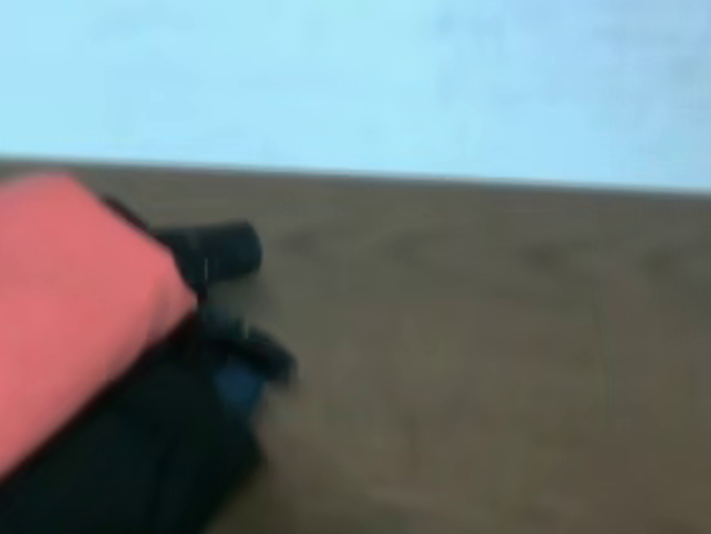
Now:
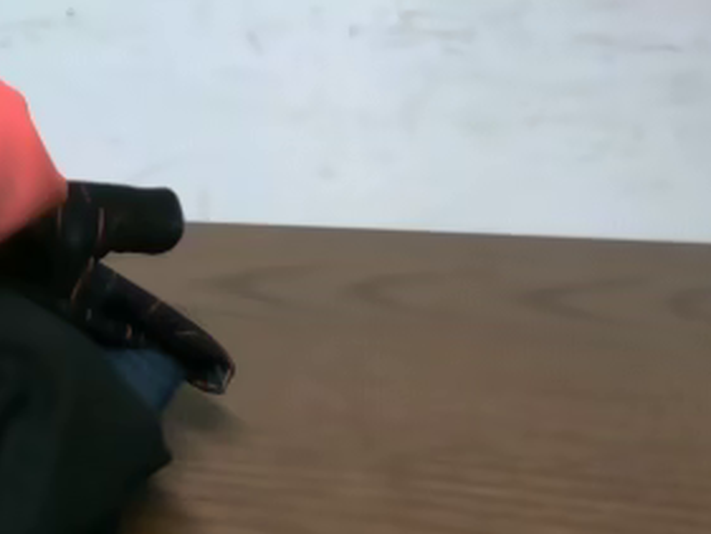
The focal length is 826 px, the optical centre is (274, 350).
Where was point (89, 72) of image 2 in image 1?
[175, 51]
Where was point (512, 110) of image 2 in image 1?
[536, 84]
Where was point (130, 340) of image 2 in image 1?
[229, 363]
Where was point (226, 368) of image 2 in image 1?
[292, 363]
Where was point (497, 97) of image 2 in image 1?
[524, 74]
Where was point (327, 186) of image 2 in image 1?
[375, 142]
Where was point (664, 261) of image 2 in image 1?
[656, 216]
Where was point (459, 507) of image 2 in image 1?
[451, 454]
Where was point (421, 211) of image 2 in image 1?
[454, 163]
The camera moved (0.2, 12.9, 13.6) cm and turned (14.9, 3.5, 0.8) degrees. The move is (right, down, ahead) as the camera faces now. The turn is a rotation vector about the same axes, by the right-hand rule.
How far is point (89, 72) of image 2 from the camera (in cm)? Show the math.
Match in image 1: (175, 51)
Lens distortion: small
Without the rotation = (175, 51) rotated by (-14.9, -3.5, -0.8) degrees = (128, 278)
Disparity in y = 278 - 72 = 206 px
Pixels from centre = 278 - 350 = -72 px
Depth = (focal length * move down - pixels from centre * move ahead) / disparity = (826 * 12.9 - (-72) * 13.6) / 206 = (10655.4 - (-979.2)) / 206 = 11634.6 / 206 = 56.5 cm
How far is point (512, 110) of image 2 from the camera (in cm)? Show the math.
Match in image 1: (536, 84)
Lens distortion: small
Without the rotation = (536, 84) rotated by (-14.9, -3.5, -0.8) degrees = (468, 307)
Disparity in y = 307 - 110 = 197 px
Pixels from centre = 307 - 350 = -43 px
Depth = (focal length * move down - pixels from centre * move ahead) / disparity = (826 * 12.9 - (-43) * 13.6) / 197 = (10655.4 - (-584.8)) / 197 = 11240.2 / 197 = 57.1 cm
